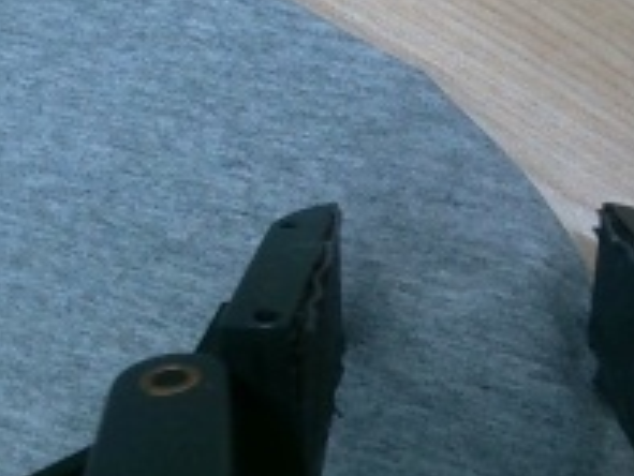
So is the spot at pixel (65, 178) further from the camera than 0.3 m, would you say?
No

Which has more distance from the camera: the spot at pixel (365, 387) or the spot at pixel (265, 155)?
The spot at pixel (265, 155)

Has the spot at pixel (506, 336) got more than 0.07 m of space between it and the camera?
Yes

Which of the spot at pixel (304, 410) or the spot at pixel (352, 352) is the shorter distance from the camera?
The spot at pixel (304, 410)

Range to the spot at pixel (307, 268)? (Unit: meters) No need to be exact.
0.08 m

